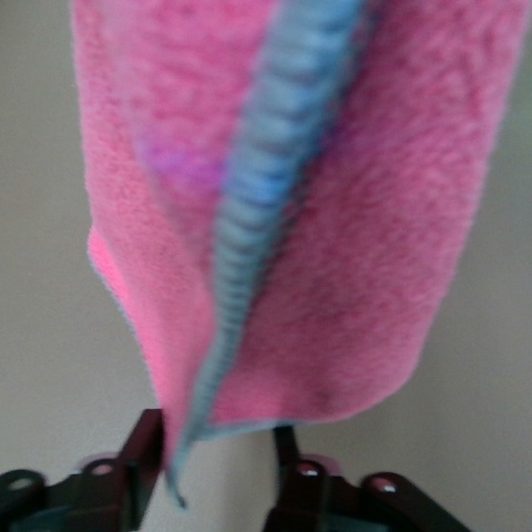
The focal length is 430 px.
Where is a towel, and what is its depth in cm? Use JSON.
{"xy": [341, 274], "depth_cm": 11.4}
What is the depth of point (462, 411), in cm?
34.9
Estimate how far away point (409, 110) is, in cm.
9.4
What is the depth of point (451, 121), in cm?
9.5
